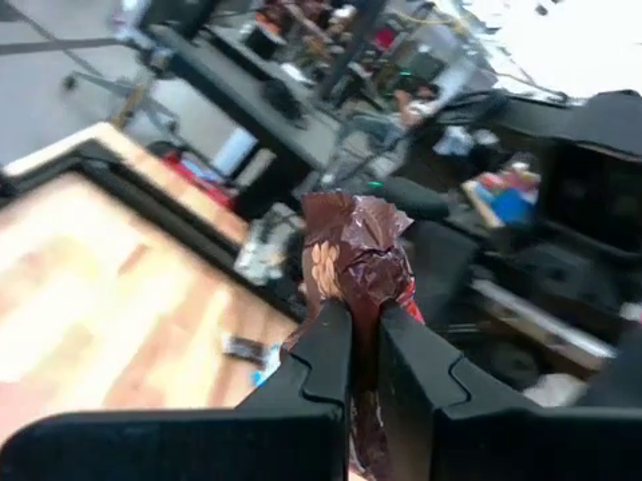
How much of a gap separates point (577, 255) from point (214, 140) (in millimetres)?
2826

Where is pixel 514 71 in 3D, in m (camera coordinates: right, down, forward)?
(2.137, -1.870, 4.767)

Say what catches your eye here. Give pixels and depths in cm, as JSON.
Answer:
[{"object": "wrapper", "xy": [353, 241], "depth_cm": 10.5}]

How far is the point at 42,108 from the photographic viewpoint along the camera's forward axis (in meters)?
2.087

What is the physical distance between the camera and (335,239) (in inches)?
4.18

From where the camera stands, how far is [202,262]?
0.680 metres

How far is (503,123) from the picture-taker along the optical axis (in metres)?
0.406

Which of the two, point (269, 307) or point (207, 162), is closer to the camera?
point (269, 307)

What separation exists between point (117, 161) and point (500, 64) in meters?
5.116

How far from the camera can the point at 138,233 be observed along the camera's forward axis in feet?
2.054

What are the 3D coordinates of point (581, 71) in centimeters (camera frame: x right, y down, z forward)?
(265.3, -172.5, 438.0)

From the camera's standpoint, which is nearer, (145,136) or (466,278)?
(466,278)

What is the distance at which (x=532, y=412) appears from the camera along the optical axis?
0.121 feet

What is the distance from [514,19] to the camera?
4.674 meters

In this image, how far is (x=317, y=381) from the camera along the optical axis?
0.214ft

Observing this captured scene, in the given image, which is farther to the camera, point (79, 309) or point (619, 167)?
point (79, 309)

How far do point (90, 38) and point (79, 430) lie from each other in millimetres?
3626

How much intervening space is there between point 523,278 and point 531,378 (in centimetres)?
4.1
